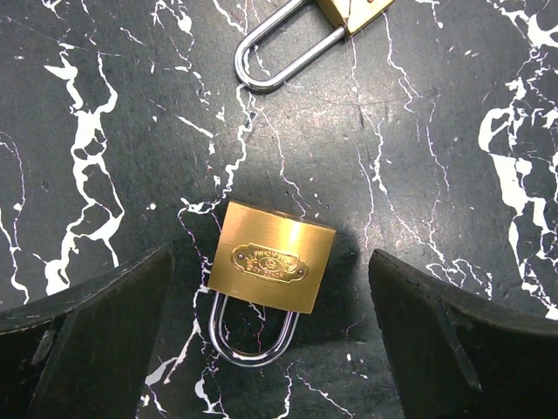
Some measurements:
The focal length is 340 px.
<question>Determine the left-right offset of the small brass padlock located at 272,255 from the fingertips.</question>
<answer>right: 0.2 cm</answer>
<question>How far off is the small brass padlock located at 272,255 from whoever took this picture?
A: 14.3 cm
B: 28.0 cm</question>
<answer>A</answer>
